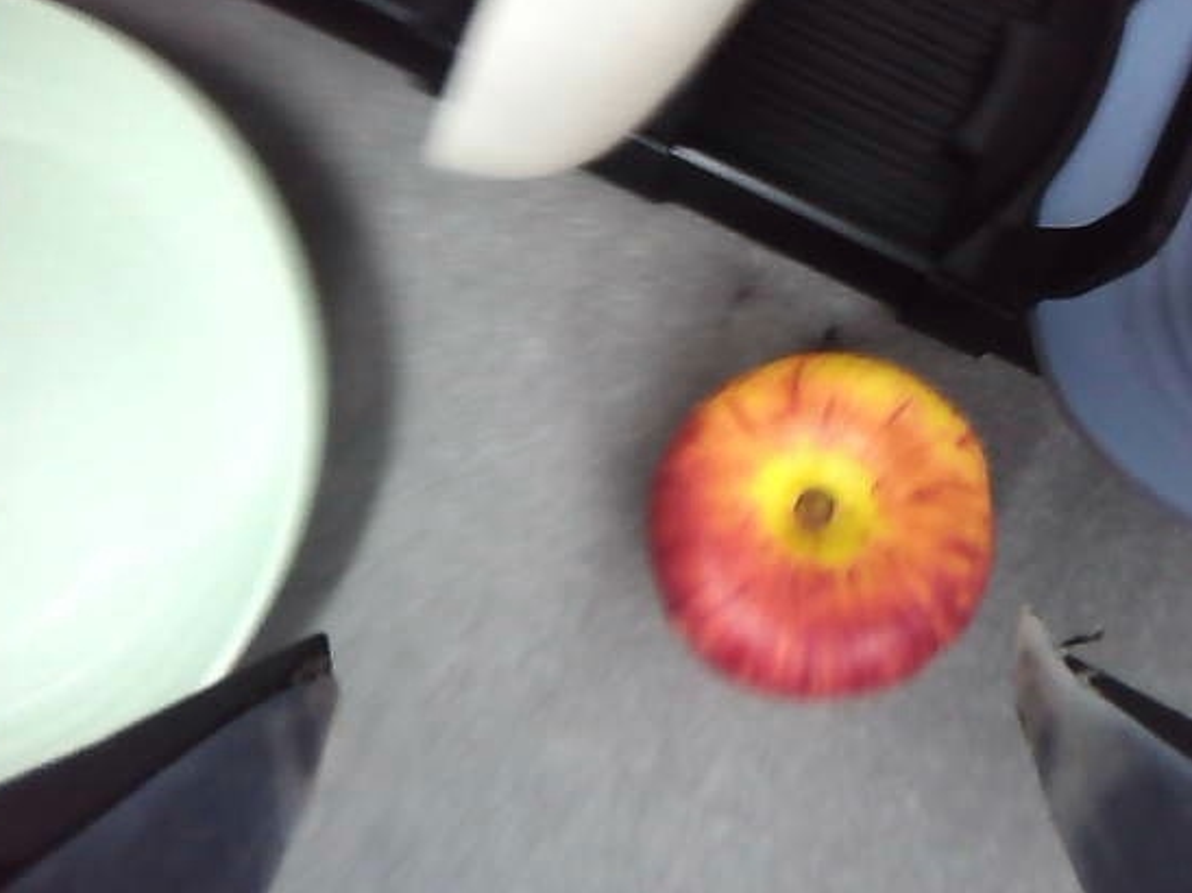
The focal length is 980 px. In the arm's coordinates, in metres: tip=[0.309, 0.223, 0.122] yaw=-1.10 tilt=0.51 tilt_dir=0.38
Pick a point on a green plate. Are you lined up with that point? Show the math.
Green plate: at (103, 369)
Spot straight below the gripper: (658, 636)
Offset right in the image: about -0.136 m
Offset up in the image: about 0.062 m
Image right, in the arm's axes = (cos(yaw), sin(yaw)) = (cos(-1.10), sin(-1.10)) = (0.454, -0.891)
Image up, in the arm's axes = (-sin(yaw), cos(yaw)) = (0.891, 0.454)
Move = offset right * image right + offset up * image up = -0.136 * (0.454, -0.891) + 0.062 * (0.891, 0.454) = (-0.007, 0.149) m
Target = tip + move = (0.309, 0.223) + (-0.007, 0.149) = (0.302, 0.372) m
Distance to move = sqrt((-0.007)^2 + 0.149^2) = 0.149 m
Lined up (within 0.02 m)? 0.149 >= 0.02, so no
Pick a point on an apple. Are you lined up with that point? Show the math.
Apple: at (824, 523)
Spot straight below the gripper: (658, 636)
Offset right in the image: about 0.029 m
Offset up in the image: about 0.023 m
Image right, in the arm's axes = (cos(yaw), sin(yaw)) = (cos(-1.10), sin(-1.10)) = (0.454, -0.891)
Image up, in the arm's axes = (-sin(yaw), cos(yaw)) = (0.891, 0.454)
Move = offset right * image right + offset up * image up = 0.029 * (0.454, -0.891) + 0.023 * (0.891, 0.454) = (0.034, -0.015) m
Target = tip + move = (0.309, 0.223) + (0.034, -0.015) = (0.343, 0.208) m
Distance to move = sqrt(0.034^2 + (-0.015)^2) = 0.037 m
Lined up (within 0.02 m)? 0.037 >= 0.02, so no
